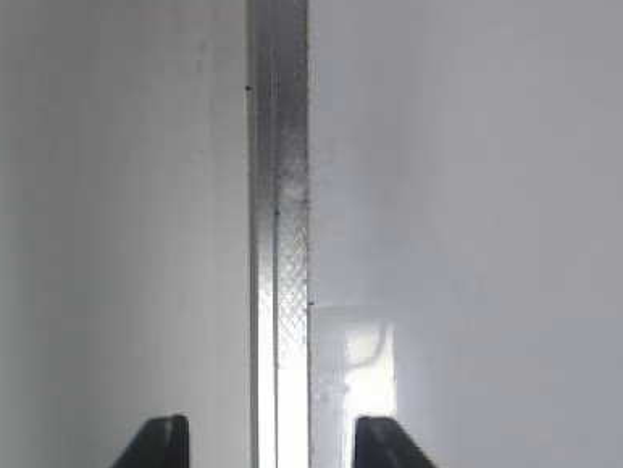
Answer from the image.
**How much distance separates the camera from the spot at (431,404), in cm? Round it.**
About 26 cm.

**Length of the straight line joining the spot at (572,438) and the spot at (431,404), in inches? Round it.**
About 2 in.

